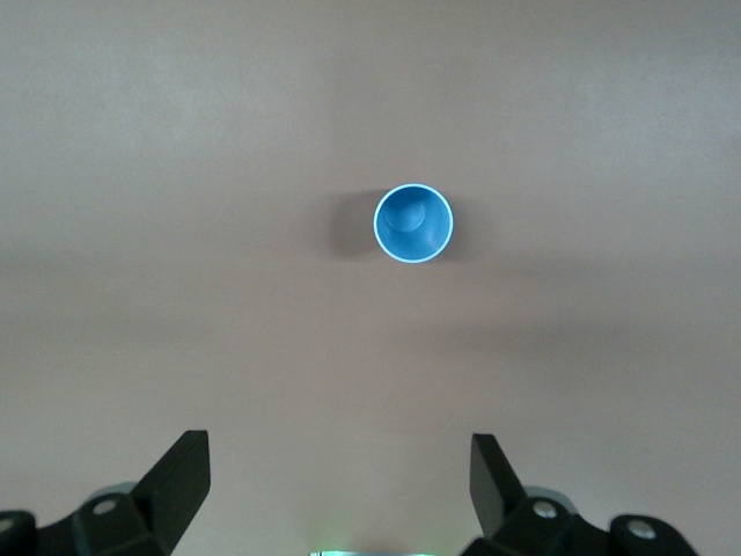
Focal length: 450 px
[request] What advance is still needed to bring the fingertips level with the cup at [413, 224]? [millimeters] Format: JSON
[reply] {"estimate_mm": 387}
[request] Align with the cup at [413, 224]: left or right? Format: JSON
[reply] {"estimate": "right"}
